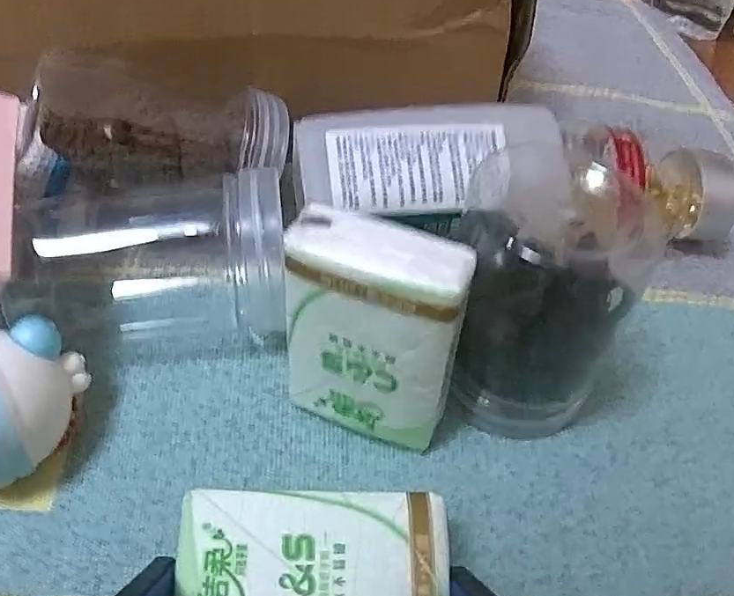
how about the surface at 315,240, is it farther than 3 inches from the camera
Yep.
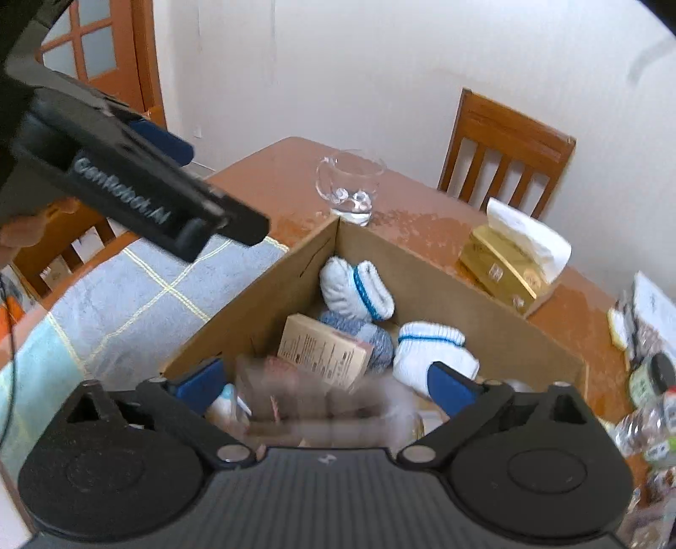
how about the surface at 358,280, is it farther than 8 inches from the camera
Yep.
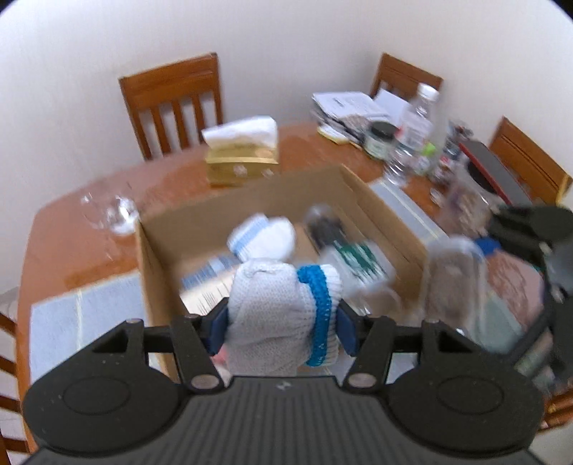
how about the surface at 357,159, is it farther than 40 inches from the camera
Nope.
